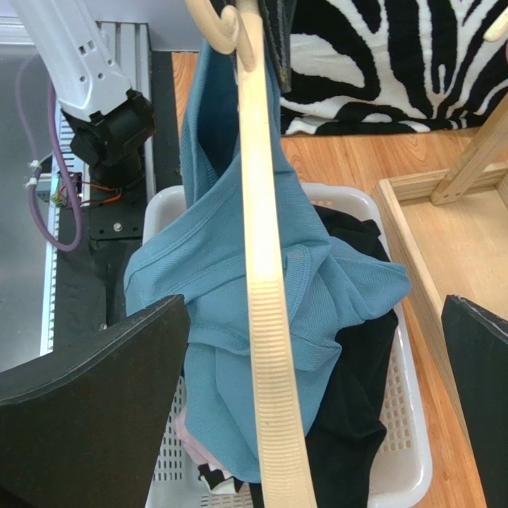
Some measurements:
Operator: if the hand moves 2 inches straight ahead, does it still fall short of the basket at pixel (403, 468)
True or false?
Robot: false
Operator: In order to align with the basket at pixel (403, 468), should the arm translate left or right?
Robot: right
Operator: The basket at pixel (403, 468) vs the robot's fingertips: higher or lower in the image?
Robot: lower
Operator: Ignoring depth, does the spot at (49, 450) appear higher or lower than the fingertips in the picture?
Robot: lower
